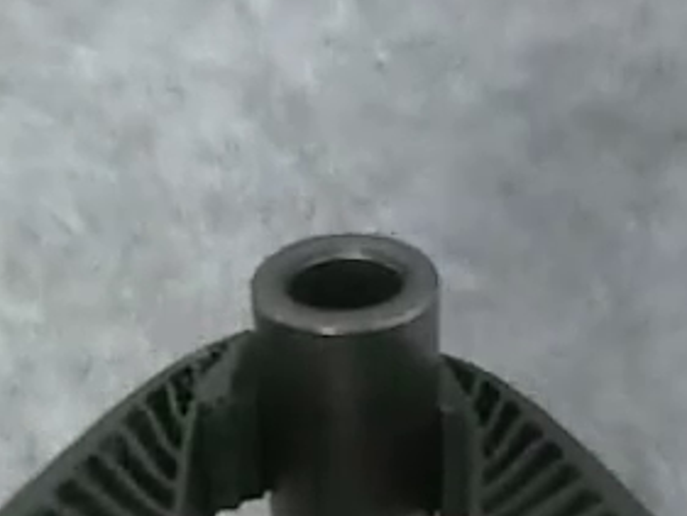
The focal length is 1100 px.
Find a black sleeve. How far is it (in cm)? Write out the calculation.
Position in the image: (345, 419)
Edges: (265, 419), (441, 419)
Span in the image = 441 - 265 = 176 px
True span ≈ 2.0 cm
Distance from the camera = focal length * true span / span in the image = 1100 * 2.0 / 176 = 12.5 cm
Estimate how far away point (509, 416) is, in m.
0.12
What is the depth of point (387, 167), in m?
0.25
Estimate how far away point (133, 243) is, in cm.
24.6
